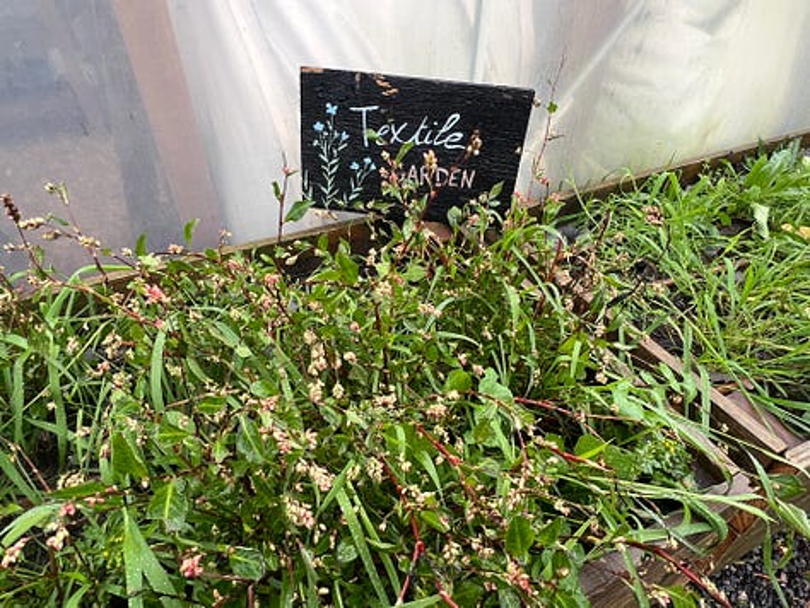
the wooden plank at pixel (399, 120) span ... 11 inches
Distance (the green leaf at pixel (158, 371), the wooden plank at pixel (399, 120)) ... 18 inches
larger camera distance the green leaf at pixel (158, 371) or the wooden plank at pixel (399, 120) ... The wooden plank
